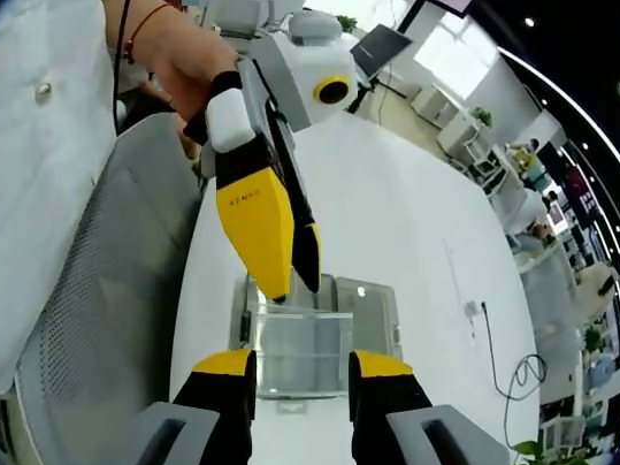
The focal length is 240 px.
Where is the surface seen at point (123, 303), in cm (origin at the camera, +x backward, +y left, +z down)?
(-19.4, 19.7, 7.3)

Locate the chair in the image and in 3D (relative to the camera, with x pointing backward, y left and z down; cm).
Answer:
(106, 307), at (-16.7, 19.9, 7.1)

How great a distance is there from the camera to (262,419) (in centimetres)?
22.8

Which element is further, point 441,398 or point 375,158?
point 375,158

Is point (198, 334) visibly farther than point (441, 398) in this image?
No

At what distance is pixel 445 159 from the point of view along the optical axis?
324.0cm

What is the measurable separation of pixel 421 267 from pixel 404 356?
207 mm

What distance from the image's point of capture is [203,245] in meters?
0.322

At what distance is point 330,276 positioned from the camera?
1.061 feet

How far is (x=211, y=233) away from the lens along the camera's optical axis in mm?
338

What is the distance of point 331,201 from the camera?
1.568 feet

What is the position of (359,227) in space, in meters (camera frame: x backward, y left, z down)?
(-0.471, -0.097, -0.011)

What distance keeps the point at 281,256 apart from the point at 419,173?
2.553 feet

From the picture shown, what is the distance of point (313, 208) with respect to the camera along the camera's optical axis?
1.467ft

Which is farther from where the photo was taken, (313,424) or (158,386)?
(313,424)

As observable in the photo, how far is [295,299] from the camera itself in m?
0.334

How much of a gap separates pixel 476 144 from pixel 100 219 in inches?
156.29

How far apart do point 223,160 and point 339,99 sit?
116 mm
